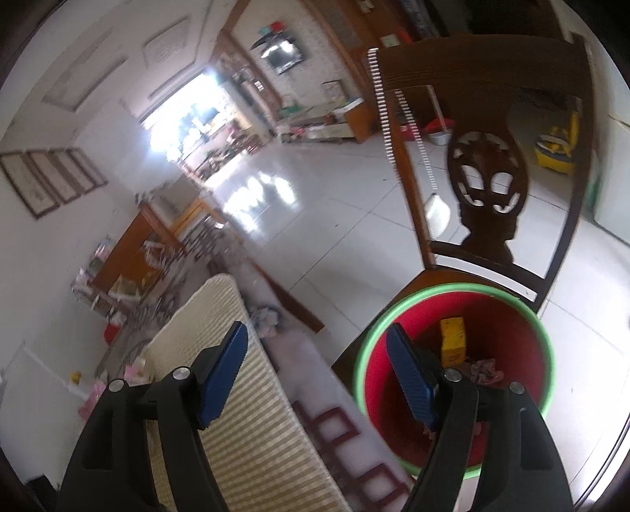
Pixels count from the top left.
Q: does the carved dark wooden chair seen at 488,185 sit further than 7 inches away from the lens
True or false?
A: True.
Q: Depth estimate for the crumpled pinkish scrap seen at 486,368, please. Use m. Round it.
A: 0.31 meters.
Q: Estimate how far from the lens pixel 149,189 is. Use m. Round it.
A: 2.93 meters.
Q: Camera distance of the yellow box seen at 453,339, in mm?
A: 298 millimeters.
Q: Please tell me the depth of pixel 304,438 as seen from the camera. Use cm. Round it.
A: 18 centimeters.
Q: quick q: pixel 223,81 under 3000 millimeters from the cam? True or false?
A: False.
